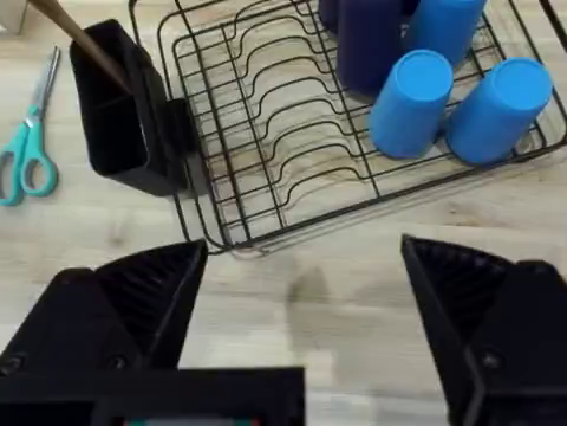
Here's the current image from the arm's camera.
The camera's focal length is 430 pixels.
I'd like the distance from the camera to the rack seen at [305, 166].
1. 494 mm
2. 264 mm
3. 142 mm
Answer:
1. 494 mm
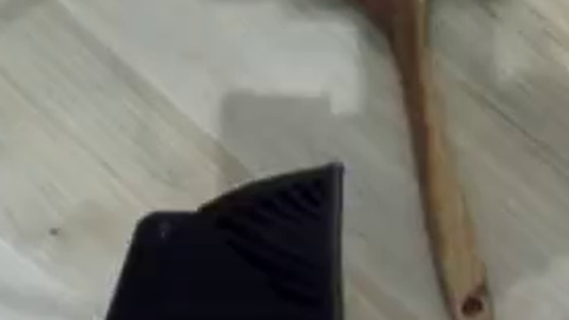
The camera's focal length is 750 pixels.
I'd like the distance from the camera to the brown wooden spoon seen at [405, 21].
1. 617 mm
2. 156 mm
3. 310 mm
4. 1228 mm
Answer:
3. 310 mm
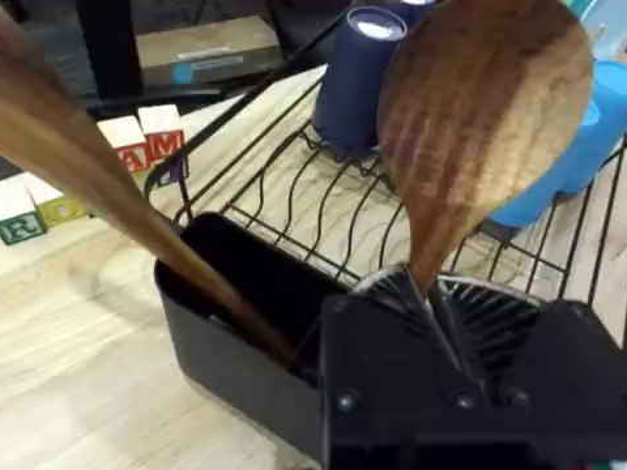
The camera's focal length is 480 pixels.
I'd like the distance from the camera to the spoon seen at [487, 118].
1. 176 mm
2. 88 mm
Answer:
1. 176 mm
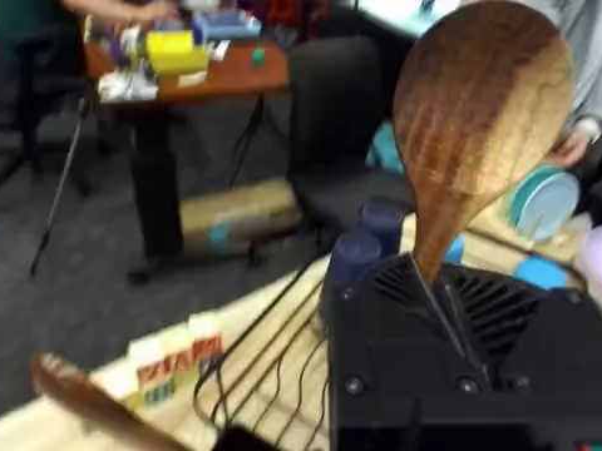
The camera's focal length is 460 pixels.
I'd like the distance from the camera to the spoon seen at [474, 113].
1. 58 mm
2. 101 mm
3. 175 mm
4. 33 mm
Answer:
3. 175 mm
